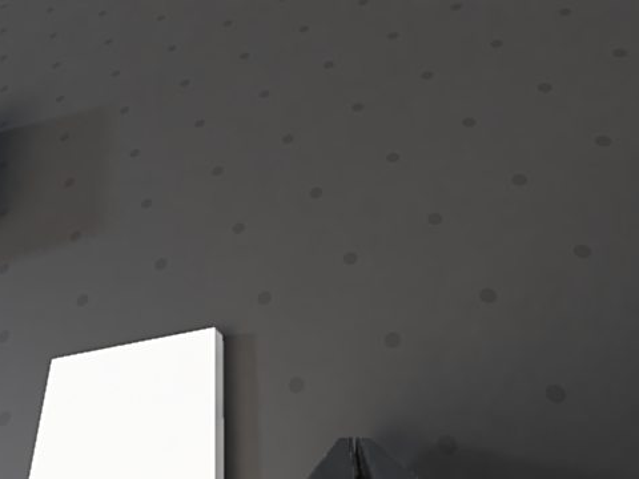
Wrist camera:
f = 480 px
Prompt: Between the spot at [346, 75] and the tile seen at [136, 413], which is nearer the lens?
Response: The tile seen at [136, 413].

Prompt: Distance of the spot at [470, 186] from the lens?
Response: 17.8 cm.

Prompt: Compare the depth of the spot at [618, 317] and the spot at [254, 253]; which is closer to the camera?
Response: The spot at [618, 317].

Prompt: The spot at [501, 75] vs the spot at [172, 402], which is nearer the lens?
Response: The spot at [172, 402].

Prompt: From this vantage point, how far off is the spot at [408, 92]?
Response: 21.0 cm.

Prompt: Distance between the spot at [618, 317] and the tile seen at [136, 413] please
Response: 15.2 cm.

